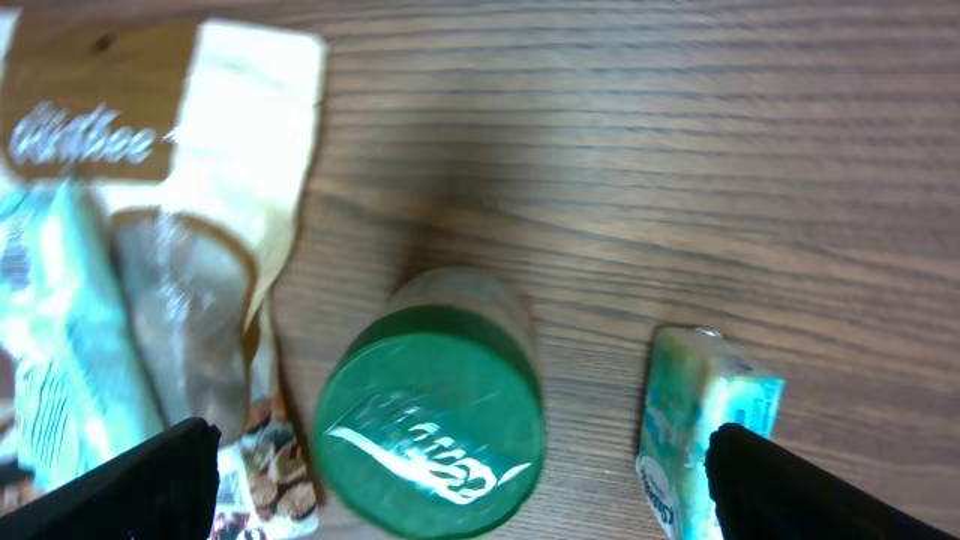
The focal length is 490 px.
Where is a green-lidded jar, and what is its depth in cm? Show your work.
Location: (431, 437)
Edges: (320, 403), (542, 403)
Size in the image = 542 - 320 = 222 px
Physical size ≈ 5.7 cm
Distance from the camera = focal length × physical size / size in the image = 490 × 5.7 / 222 = 12.6 cm
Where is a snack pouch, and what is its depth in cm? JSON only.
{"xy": [168, 107], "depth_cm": 16.9}
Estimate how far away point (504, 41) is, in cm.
18.9
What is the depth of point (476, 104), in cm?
19.4
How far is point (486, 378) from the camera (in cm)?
11.9
